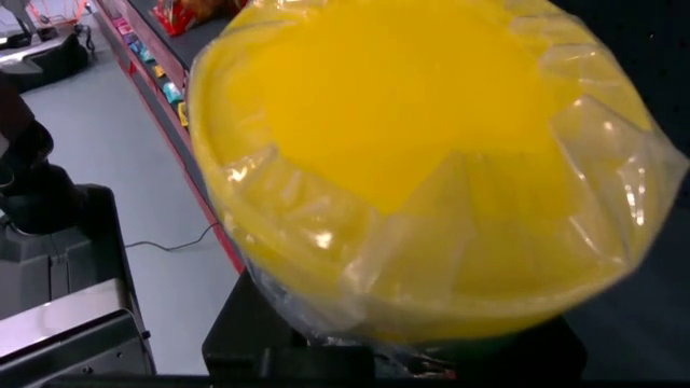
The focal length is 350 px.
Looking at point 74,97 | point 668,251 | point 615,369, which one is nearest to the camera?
point 615,369

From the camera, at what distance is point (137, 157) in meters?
1.795

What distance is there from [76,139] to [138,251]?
1.005m

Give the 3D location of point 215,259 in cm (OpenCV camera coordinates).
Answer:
(-48.7, 24.6, 135.4)

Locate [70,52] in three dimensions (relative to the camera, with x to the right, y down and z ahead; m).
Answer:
(-1.829, -0.964, 2.375)

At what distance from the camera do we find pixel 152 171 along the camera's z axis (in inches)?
67.43

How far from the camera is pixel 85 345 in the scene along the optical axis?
40.2 centimetres

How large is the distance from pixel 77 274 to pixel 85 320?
7.0cm

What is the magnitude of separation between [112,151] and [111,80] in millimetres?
777

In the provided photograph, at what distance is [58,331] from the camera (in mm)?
396

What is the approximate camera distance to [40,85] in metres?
2.362

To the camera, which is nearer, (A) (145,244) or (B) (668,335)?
(B) (668,335)

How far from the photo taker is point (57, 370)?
0.388 m

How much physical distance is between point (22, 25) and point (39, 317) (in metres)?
2.955

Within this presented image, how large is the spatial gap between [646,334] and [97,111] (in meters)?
2.585

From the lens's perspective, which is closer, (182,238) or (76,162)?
(182,238)

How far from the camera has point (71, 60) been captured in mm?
2391

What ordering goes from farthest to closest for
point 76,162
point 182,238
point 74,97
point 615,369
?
1. point 74,97
2. point 76,162
3. point 182,238
4. point 615,369

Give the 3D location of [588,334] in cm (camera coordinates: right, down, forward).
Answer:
(18.3, 10.4, 26.2)

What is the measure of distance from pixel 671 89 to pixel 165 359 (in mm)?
1356

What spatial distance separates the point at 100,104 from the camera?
2.166 m

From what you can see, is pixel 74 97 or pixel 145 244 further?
pixel 74 97

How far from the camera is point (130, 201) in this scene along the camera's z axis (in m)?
1.608
